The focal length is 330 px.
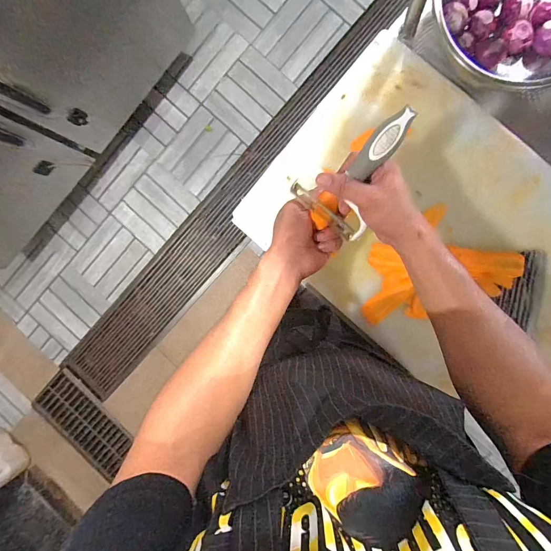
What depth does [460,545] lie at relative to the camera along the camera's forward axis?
187 mm

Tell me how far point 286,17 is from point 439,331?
1.491m

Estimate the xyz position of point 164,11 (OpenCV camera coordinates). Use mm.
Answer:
(-401, -959, 1238)

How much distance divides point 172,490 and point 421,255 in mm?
346

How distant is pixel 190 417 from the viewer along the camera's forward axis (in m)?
0.331

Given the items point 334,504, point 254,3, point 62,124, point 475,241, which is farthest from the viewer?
point 254,3

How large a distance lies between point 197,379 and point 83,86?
123.1cm

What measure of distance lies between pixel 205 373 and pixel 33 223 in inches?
57.78

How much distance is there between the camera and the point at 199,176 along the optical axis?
1412 mm

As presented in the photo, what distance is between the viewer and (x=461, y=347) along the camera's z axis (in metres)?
0.364

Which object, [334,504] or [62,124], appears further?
[62,124]

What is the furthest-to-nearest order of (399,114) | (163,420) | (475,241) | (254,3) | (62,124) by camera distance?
(254,3) > (62,124) > (475,241) > (399,114) > (163,420)

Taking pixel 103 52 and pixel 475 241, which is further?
pixel 103 52

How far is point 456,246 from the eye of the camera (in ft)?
1.825

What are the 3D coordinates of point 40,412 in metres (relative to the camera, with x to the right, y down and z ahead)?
(-1.096, 0.643, 1.610)

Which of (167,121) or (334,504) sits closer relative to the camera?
(334,504)

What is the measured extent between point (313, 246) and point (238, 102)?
1113 mm

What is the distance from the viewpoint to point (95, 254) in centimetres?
151.5

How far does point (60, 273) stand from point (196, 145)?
0.846 meters

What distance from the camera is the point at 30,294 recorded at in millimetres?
1610

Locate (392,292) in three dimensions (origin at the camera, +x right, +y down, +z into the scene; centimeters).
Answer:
(19.9, 2.9, 55.3)

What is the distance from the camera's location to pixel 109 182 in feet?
4.868

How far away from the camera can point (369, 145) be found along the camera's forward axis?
375mm
